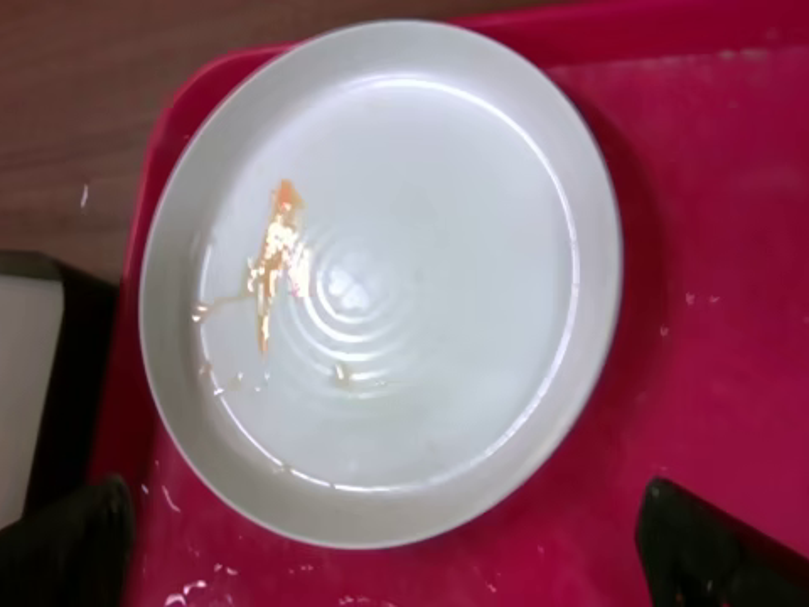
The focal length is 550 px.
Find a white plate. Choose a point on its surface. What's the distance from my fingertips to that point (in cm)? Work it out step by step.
Where the fingertips would meet: at (383, 502), depth: about 9.5 cm
White plate: at (361, 435), depth: about 19.7 cm
Forward = object depth - fingertip depth = 19.7 - 9.5 = 10.2 cm
Right of the fingertips: about -0.8 cm
Down from the fingertips: about 1.3 cm
Distance = sqrt(forward^2 + right^2 + down^2) = sqrt(10.2^2 + (-0.8)^2 + 1.3^2) = 10.3 cm
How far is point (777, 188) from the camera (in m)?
0.16
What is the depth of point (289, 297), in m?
0.22
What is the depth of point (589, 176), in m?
0.17
